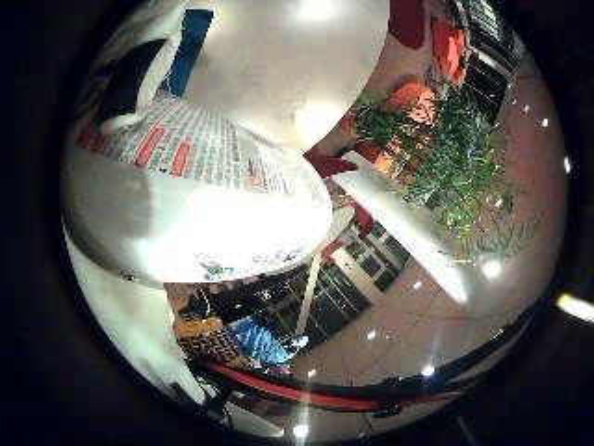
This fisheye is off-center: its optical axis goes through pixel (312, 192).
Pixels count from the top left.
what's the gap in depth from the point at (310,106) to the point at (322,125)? 5.9 centimetres, approximately.
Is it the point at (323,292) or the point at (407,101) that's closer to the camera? The point at (407,101) is nearer.
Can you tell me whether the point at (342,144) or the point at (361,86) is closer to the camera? The closer one is the point at (361,86).
